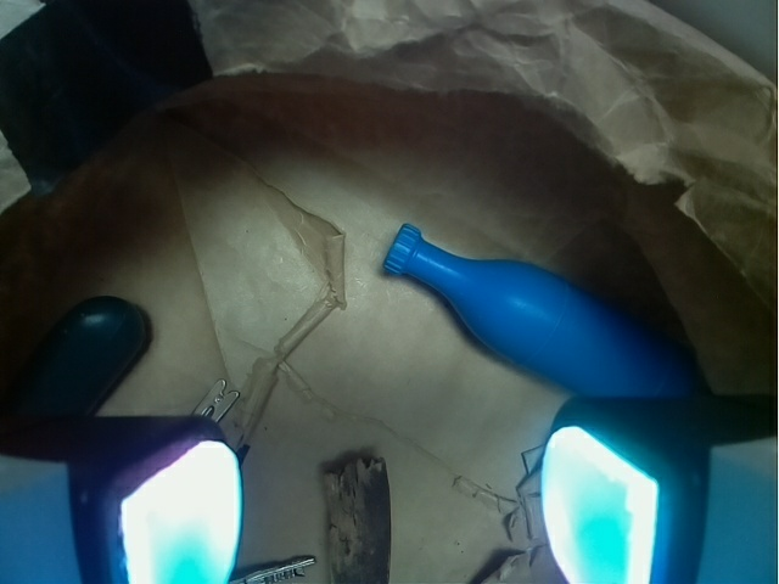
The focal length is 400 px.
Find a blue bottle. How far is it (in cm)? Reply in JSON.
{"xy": [536, 319], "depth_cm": 12.5}
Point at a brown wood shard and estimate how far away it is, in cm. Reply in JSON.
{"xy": [359, 516], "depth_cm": 13.7}
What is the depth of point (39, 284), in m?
0.14
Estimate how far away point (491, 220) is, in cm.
14.3
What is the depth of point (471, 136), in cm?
12.3
